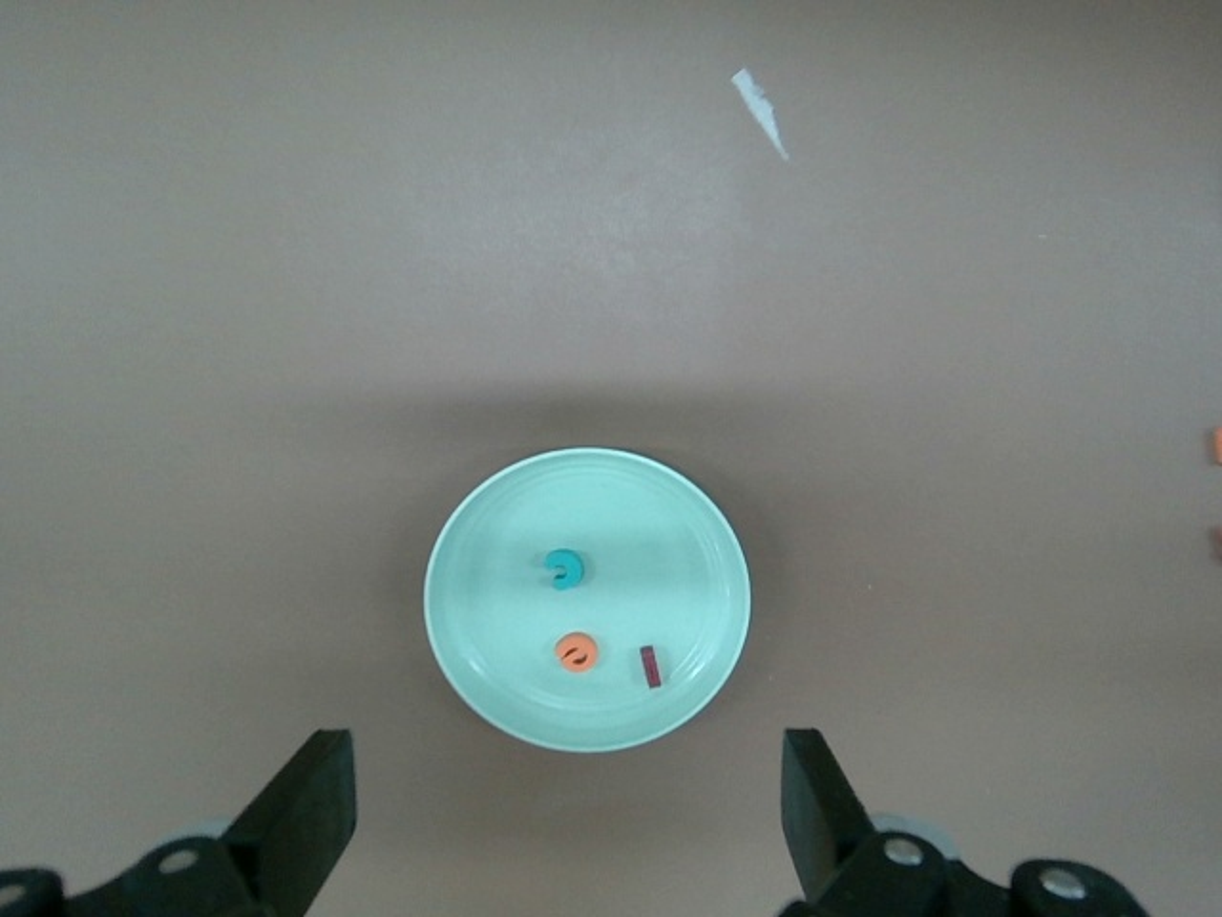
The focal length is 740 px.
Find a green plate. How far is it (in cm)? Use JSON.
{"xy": [596, 543], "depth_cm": 45.8}
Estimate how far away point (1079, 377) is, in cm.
45.1
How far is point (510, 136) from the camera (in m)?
0.411
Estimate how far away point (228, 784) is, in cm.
49.3
